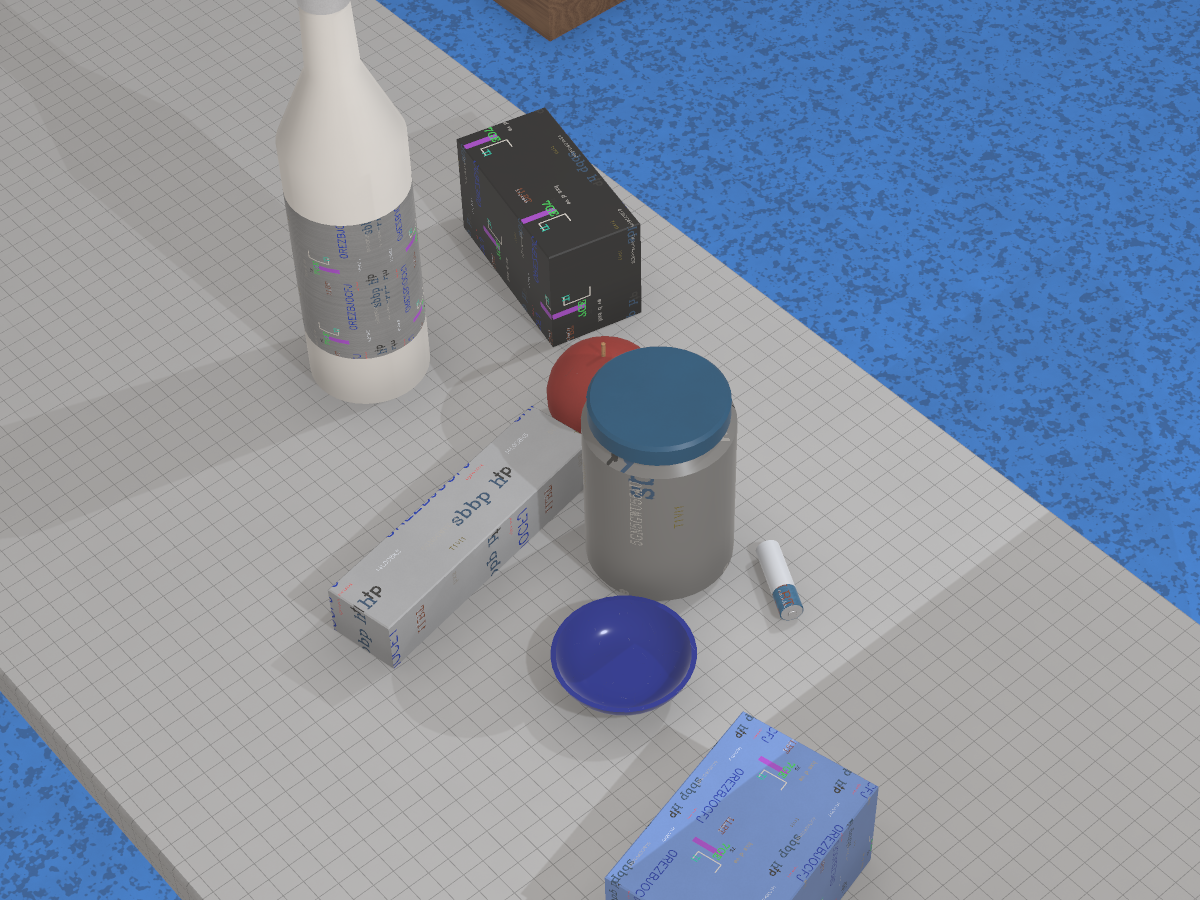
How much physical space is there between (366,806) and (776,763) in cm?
23.0

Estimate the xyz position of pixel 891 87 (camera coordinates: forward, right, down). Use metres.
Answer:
(3.101, 0.367, -0.457)

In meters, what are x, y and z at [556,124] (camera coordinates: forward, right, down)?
(1.587, -0.028, -0.210)

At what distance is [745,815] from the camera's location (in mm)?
1240

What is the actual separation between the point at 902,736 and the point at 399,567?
0.975 ft

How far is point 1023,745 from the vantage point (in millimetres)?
1349

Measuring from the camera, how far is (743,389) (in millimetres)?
1534

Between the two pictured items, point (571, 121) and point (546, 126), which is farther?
point (571, 121)

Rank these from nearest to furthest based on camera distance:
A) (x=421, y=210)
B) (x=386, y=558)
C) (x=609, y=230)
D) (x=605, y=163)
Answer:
1. (x=386, y=558)
2. (x=609, y=230)
3. (x=421, y=210)
4. (x=605, y=163)

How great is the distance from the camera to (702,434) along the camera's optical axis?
52.37 inches

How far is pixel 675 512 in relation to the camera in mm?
1358

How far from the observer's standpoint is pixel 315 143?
54.62 inches

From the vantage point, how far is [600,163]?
3.016m

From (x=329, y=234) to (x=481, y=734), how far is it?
304mm

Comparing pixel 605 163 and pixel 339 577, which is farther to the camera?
pixel 605 163

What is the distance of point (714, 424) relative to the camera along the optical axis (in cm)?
133.5

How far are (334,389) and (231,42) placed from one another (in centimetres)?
36.9
